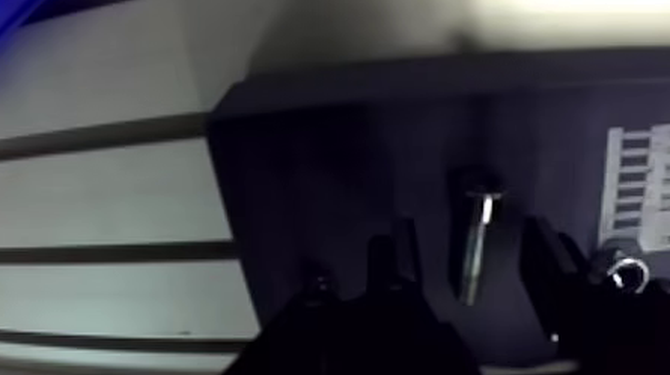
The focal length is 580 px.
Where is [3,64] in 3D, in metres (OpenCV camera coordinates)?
(-0.121, -0.045, 0.183)

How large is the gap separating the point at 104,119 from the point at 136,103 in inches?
0.58

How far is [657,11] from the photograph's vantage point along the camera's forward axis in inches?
5.95

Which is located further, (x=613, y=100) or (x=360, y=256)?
(x=360, y=256)

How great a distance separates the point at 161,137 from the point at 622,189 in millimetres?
157

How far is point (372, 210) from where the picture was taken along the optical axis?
0.189 meters

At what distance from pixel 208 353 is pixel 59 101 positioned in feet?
0.404

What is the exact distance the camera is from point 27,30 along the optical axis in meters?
0.176

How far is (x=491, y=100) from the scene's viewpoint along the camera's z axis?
166 mm

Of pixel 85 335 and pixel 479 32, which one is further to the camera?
pixel 85 335

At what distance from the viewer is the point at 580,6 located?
0.155 meters

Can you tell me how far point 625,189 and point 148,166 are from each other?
0.536 ft

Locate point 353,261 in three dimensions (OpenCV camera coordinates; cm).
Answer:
(0.6, 2.5, 19.9)

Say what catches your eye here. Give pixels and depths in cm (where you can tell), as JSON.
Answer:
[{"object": "black tray", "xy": [277, 167], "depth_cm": 18.4}, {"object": "small shiny ring", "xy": [624, 267]}, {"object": "white label", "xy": [657, 185], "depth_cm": 17.2}]

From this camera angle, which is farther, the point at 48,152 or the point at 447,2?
the point at 48,152

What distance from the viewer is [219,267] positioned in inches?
8.47

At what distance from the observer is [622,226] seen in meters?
0.181

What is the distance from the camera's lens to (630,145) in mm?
167
